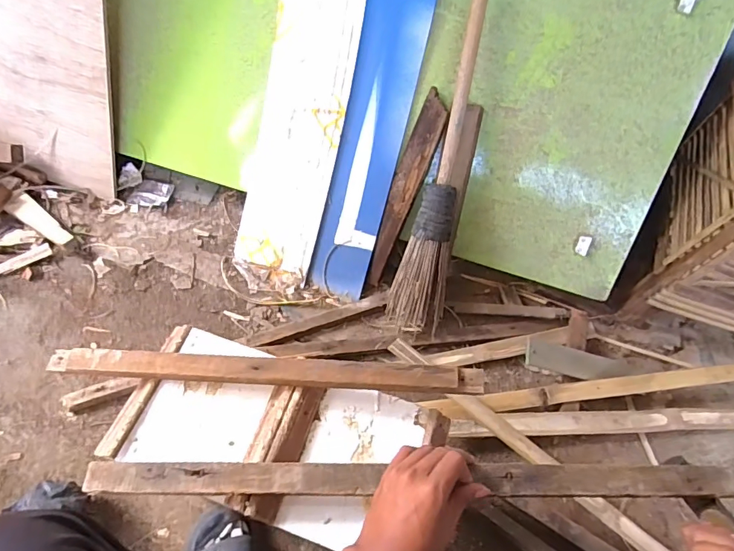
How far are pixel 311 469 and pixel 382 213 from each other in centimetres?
56.4

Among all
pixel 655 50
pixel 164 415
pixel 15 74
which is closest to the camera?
pixel 164 415

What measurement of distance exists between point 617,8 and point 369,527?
0.839 m

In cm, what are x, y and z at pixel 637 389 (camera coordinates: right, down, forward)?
(50.5, 21.2, 85.3)

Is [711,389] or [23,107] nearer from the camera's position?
[711,389]

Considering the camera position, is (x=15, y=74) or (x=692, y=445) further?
(x=15, y=74)

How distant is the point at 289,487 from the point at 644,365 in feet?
2.555

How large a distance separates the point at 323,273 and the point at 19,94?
0.794 meters

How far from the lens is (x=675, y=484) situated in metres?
0.469

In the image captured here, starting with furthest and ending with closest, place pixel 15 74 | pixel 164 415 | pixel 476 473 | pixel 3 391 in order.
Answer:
pixel 15 74, pixel 3 391, pixel 164 415, pixel 476 473

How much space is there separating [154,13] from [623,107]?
3.104ft

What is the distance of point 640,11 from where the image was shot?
723 millimetres

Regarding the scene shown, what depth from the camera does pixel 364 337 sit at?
3.055 feet

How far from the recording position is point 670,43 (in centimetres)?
72.2

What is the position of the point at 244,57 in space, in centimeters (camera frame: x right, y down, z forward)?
(-25.3, -44.9, 92.5)

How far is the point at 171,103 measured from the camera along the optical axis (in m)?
1.010

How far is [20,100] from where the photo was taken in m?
1.009

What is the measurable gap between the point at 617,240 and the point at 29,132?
1298mm

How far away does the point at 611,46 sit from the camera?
29.61 inches

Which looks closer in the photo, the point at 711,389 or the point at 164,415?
the point at 164,415

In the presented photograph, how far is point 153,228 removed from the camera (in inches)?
41.51

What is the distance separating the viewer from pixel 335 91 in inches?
34.71

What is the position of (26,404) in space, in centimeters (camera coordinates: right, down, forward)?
(-63.9, 24.2, 84.5)
